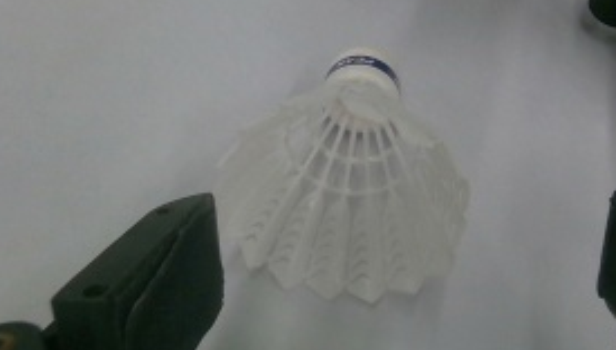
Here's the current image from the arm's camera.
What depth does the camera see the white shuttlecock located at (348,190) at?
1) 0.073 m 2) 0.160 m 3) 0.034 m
2)
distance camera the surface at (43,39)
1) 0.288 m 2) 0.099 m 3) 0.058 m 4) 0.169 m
4)
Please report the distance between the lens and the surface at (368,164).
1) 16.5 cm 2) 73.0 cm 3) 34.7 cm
1)
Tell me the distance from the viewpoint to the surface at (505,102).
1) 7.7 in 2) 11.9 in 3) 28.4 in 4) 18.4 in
1)
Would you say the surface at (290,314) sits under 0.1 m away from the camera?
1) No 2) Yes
1)
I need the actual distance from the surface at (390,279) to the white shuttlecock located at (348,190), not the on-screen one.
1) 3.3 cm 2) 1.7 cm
1)
